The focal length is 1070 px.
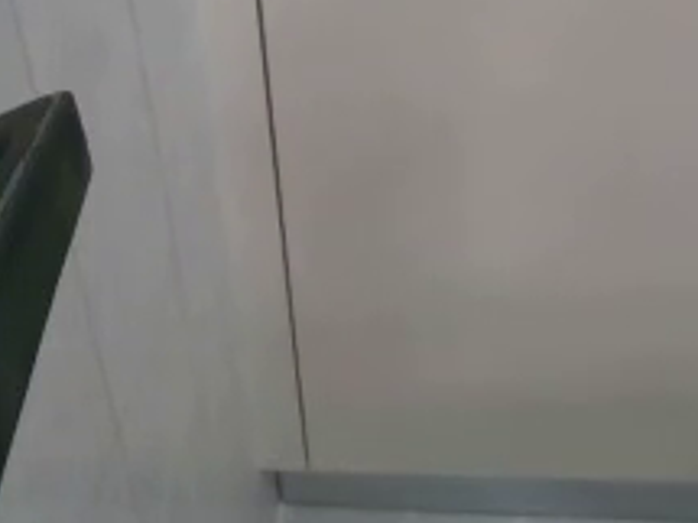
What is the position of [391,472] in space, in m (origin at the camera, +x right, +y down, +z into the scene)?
(0.031, 0.152, 0.788)

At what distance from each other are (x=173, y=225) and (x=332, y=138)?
0.365 ft

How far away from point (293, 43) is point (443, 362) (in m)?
0.254

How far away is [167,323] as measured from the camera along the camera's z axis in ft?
1.752

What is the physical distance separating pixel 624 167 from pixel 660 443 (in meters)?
0.243

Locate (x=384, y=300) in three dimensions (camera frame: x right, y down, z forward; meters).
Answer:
(0.023, 0.023, 0.676)

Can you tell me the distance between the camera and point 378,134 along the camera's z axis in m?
0.592

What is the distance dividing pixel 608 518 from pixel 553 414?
0.185 meters

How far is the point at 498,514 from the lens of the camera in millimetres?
875

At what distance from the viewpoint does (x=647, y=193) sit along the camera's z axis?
604mm

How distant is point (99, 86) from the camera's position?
41.7cm

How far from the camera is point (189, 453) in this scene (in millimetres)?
590

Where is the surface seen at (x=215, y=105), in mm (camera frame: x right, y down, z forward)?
(-73, -87, 583)

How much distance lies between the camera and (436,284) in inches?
26.15

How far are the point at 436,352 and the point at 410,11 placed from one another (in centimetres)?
25.2

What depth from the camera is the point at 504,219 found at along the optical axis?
2.049 feet

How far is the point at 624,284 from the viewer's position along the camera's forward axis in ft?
2.139
